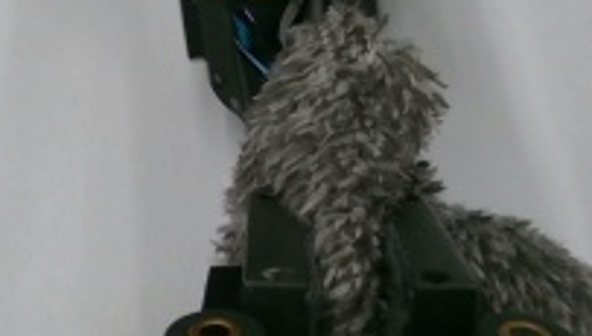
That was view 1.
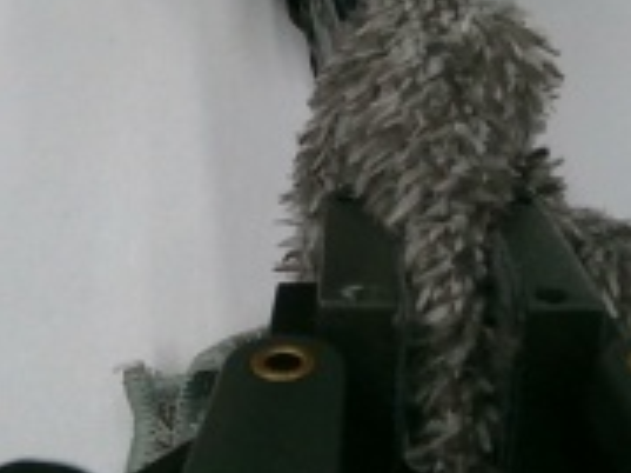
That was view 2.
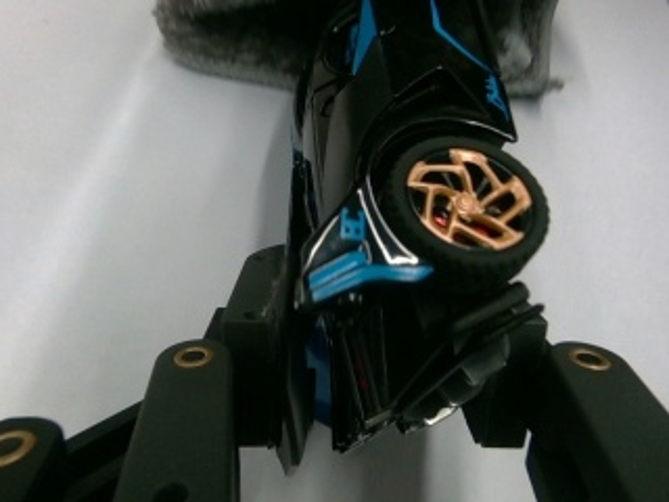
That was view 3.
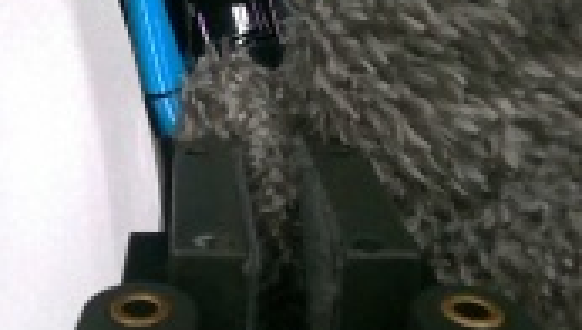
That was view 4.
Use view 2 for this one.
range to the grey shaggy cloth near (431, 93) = 101 millimeters
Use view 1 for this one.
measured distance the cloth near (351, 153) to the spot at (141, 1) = 177 millimeters
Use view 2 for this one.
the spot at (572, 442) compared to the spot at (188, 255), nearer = the spot at (572, 442)
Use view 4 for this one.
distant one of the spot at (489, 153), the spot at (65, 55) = the spot at (65, 55)
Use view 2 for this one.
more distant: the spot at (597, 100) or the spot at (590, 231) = the spot at (597, 100)
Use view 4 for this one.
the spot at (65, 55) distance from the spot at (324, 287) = 106 millimeters
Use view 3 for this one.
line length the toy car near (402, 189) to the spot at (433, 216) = 5 millimeters
